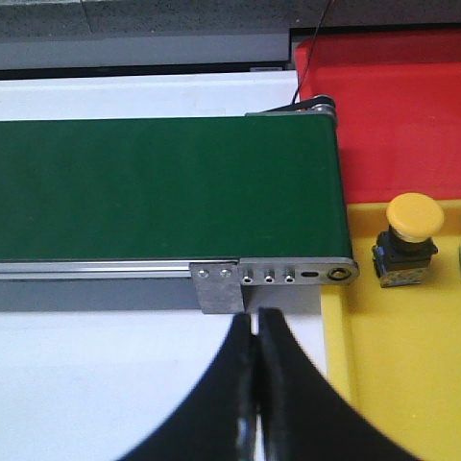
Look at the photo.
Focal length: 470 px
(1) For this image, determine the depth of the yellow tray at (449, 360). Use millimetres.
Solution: It's about 335 millimetres away.
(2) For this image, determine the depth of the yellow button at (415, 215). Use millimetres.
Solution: It's about 322 millimetres away.
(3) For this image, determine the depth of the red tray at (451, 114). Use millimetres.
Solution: It's about 503 millimetres away.
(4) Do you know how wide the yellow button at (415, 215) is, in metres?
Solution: Best guess: 0.036 metres.
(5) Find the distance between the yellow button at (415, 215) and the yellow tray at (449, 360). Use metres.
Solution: Just about 0.107 metres.
